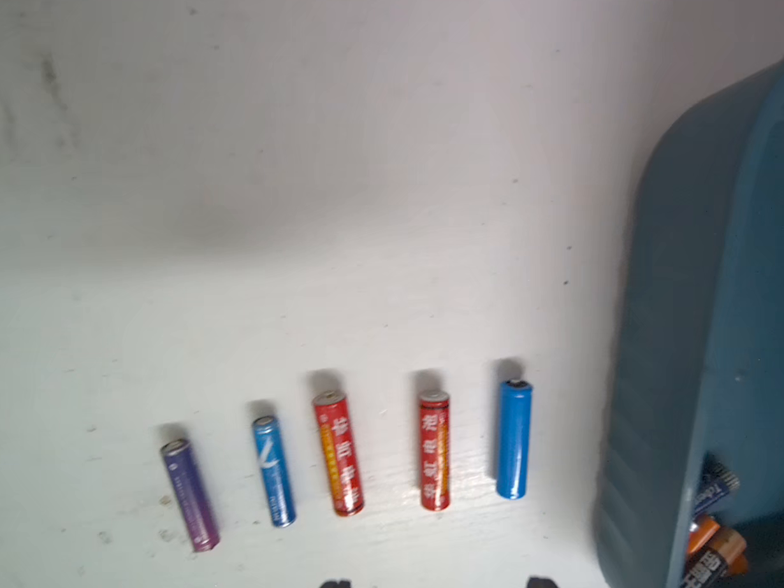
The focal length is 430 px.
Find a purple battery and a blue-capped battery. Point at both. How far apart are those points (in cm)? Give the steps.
Purple battery: pixel (178, 451), depth ≈ 15.9 cm
Blue-capped battery: pixel (272, 462), depth ≈ 16.6 cm
Gap across the image ≈ 3.2 cm
Depth gap = 16.6 − 15.9 = 0.7 cm
Distance = √(gap across the image² + depth gap²) = √(3.2² + 0.7²) = 3.3 cm
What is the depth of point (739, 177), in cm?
11.4
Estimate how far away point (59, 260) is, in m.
0.143
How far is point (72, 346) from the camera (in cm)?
15.1
